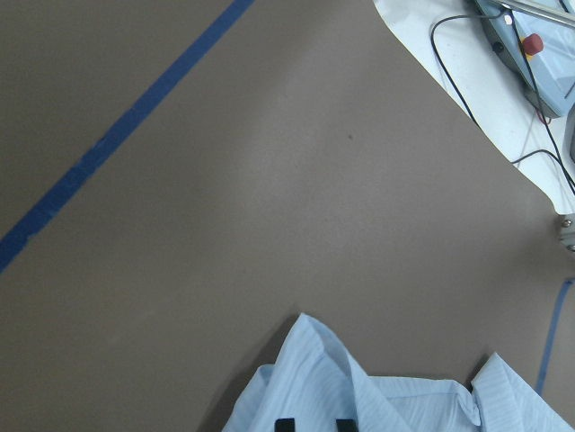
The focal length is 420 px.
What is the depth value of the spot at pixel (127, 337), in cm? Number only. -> 21.3
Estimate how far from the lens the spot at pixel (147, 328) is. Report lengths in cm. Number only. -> 21.9
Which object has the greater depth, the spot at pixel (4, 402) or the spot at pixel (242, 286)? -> spot at pixel (242, 286)
